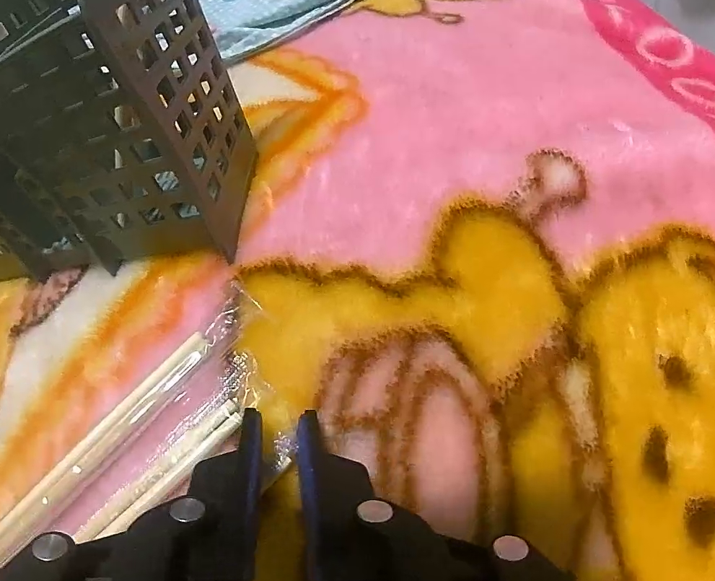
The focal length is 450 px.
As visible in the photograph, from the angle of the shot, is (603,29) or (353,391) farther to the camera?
(603,29)

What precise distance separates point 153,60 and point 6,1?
4.33 inches

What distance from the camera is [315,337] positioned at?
14.0 cm

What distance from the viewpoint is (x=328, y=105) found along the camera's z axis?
0.21 m

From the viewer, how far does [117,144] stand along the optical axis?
0.12 m

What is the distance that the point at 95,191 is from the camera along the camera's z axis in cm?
13.8

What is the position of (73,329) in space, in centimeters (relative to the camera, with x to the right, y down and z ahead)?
(-11.9, 1.6, 15.9)

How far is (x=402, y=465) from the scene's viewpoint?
0.372 feet

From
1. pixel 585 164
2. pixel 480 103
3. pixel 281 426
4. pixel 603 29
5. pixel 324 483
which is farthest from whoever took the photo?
pixel 603 29

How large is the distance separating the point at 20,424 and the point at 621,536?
8.52 inches

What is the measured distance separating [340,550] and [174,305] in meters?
0.12

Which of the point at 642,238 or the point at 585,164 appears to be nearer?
the point at 642,238

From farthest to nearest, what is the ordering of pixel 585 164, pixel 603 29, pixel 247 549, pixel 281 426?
pixel 603 29 → pixel 585 164 → pixel 281 426 → pixel 247 549

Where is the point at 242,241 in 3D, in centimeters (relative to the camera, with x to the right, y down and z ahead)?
(-4.4, -1.9, 16.9)

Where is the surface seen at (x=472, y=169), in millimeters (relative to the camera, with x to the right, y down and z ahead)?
(47, -48, 168)

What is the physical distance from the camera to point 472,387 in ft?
0.40

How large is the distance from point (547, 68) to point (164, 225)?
0.21 metres

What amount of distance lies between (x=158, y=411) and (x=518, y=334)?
4.65 inches

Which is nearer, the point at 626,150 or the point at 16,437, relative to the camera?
the point at 16,437

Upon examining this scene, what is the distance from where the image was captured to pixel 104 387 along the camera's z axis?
141 mm

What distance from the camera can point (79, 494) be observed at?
0.386 ft

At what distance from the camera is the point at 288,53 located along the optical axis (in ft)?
0.85

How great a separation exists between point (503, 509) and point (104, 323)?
15.8 cm
